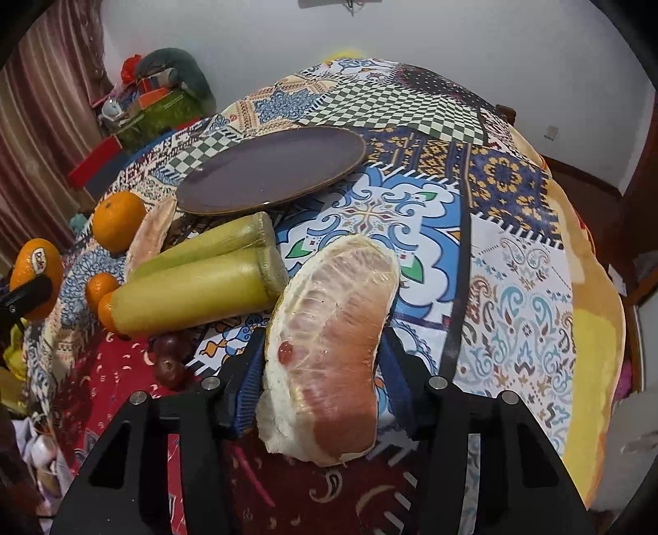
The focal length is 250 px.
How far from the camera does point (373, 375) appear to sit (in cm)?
10.2

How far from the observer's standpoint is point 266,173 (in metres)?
0.242

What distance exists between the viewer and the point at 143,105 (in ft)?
3.140

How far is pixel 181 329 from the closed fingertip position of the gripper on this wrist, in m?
0.083

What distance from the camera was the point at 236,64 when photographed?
108.3 cm

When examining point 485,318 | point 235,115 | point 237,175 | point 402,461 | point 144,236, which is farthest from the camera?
point 235,115

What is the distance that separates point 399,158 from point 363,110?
186 millimetres

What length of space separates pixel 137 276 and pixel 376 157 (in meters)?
0.225

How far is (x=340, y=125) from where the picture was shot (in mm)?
311

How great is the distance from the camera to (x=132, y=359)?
131 millimetres

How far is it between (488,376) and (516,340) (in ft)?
0.115

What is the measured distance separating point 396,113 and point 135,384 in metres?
0.420

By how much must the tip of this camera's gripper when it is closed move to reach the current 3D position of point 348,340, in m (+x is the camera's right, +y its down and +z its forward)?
(0.010, -0.008, -0.024)

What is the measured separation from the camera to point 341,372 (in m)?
0.097

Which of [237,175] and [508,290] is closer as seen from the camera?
[508,290]

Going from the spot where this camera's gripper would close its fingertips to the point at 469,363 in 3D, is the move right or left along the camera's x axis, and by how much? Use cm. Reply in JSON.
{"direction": "right", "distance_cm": 7.4}

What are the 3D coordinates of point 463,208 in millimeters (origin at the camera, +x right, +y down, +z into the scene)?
(108, -49, 167)

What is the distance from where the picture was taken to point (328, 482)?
7.9cm

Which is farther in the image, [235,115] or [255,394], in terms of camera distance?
[235,115]

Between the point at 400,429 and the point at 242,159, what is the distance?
0.294m

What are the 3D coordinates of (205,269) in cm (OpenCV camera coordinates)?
(-6.2, -0.2, 12.6)

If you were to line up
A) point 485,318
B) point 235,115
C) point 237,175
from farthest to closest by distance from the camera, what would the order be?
point 235,115 → point 237,175 → point 485,318

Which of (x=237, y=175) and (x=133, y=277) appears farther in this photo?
(x=237, y=175)

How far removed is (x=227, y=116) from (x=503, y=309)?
1.563ft

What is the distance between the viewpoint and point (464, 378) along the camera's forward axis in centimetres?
10.2

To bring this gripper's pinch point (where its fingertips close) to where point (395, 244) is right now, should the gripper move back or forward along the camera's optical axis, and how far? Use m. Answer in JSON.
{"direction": "forward", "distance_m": 0.023}

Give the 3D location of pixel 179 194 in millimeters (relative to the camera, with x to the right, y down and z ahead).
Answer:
(-140, -77, 215)
